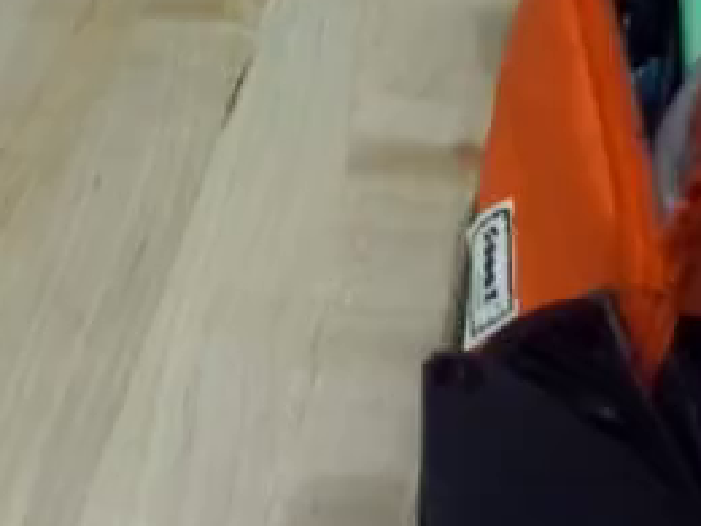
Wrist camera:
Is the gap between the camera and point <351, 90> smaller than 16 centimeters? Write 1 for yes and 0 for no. 0
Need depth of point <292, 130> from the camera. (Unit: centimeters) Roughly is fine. 33 centimeters.
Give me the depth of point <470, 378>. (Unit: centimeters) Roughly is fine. 15 centimeters.
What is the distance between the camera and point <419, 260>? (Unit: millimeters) 306 millimeters.
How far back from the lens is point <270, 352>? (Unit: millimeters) 293 millimeters.
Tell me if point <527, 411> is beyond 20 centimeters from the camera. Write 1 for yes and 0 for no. 0
